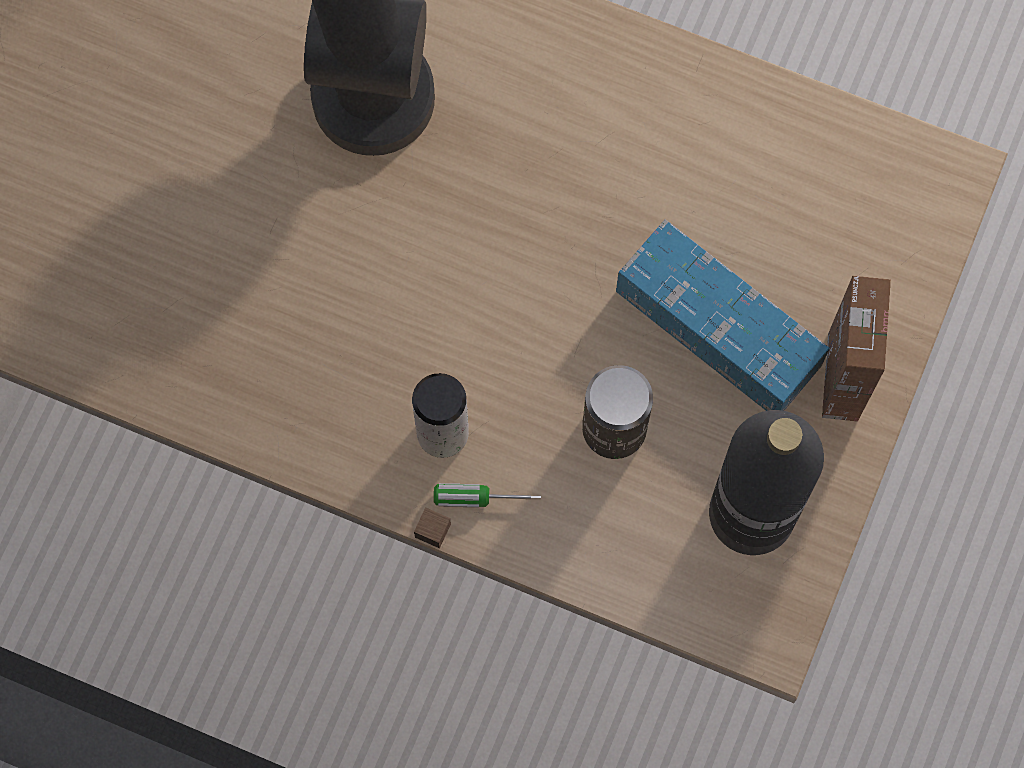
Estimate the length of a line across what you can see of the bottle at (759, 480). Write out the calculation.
True size ≈ 8.7 cm
Edge pixels: (723, 462), (805, 503)
Size in pixels = √((805 − 723)² + (503 − 462)²) = 92 px
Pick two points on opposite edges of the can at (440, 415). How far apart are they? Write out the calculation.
True size ≈ 5.1 cm
Edge pixels: (414, 417), (467, 413)
Size in pixels = √((467 − 414)² + (417 − 413)²) = 53 px
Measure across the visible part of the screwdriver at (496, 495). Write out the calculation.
True size ≈ 10.7 cm
Edge pixels: (434, 494), (540, 497)
Size in pixels = √((540 − 434)² + (497 − 494)²) = 106 px
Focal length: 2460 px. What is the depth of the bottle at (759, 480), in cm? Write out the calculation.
Depth = focal length × true size / size in pixels = 2460 × 8.7 / 92 = 232.6 cm
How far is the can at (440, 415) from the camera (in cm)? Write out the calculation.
Depth = focal length × true size / size in pixels = 2460 × 5.1 / 53 = 236.7 cm
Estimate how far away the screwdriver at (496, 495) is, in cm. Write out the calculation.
Depth = focal length × true size / size in pixels = 2460 × 10.7 / 106 = 248.3 cm
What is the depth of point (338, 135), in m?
2.564
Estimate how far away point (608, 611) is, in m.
2.459
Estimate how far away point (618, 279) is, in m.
2.509
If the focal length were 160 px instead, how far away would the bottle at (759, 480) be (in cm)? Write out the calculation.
Depth = focal length × true size / size in pixels = 160 × 8.7 / 92 = 15.1 cm
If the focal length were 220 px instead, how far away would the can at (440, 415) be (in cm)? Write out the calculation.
Depth = focal length × true size / size in pixels = 220 × 5.1 / 53 = 21.2 cm
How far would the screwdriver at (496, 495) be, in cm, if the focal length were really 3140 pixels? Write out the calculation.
Depth = focal length × true size / size in pixels = 3140 × 10.7 / 106 = 317.0 cm
